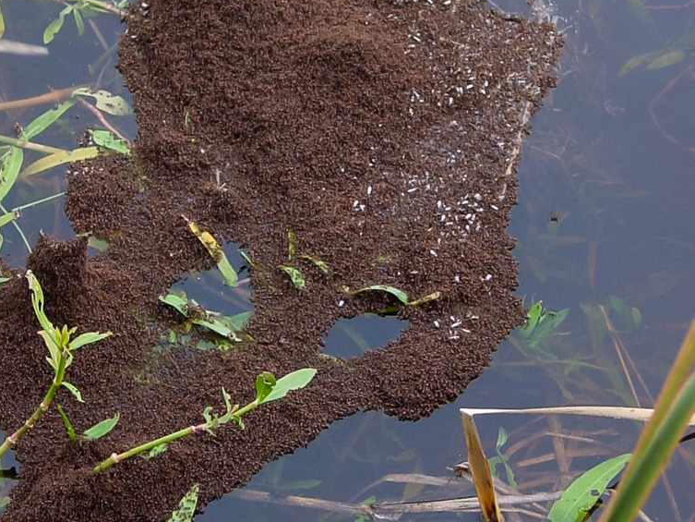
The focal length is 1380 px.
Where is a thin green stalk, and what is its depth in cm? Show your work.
Location: (170, 439)
Opposite edges: (92, 468), (258, 404)
Size in pixels = √((258 - 92)² + (468 - 404)²) = 178 px
True size ≈ 7.2 cm
Distance from the camera = focal length · true size / size in pixels = 1380 · 7.2 / 178 = 55.8 cm
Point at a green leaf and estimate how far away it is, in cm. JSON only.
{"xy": [579, 502], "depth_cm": 57.0}
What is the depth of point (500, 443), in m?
0.595
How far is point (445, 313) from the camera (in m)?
0.628
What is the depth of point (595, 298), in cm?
63.5
